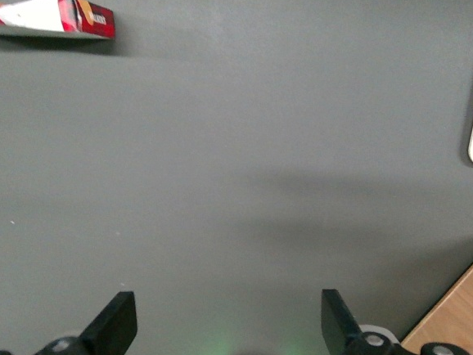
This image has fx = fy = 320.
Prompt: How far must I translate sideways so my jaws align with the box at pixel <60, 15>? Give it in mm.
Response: Left by 220 mm

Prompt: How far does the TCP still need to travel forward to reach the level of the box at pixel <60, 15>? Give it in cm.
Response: 27.1 cm

